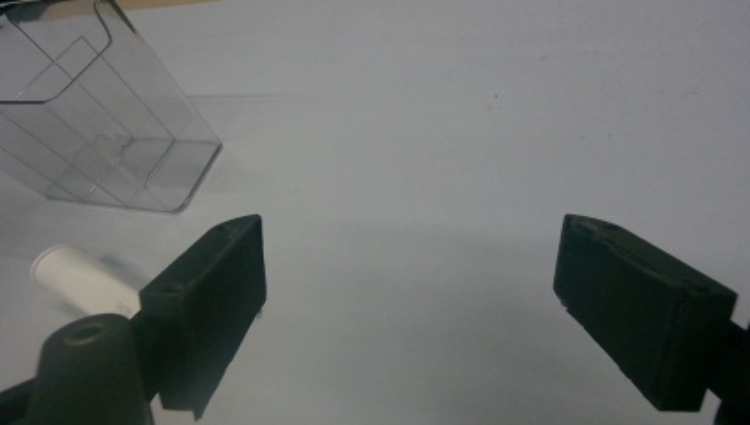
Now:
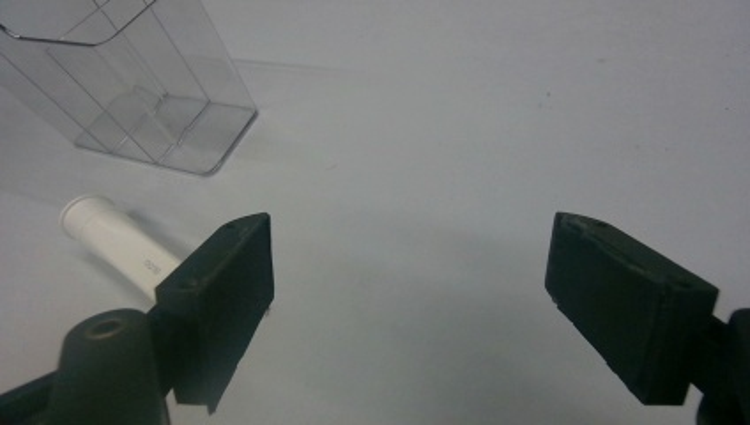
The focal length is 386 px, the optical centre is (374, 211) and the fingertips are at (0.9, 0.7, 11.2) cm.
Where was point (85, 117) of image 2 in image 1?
[52, 171]
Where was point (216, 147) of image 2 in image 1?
[183, 184]
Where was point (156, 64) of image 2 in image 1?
[114, 111]
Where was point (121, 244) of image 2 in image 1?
[92, 290]
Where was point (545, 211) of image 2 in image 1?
[522, 209]
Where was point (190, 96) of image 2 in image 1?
[154, 137]
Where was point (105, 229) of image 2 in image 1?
[76, 277]
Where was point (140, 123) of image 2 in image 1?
[106, 169]
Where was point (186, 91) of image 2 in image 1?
[150, 132]
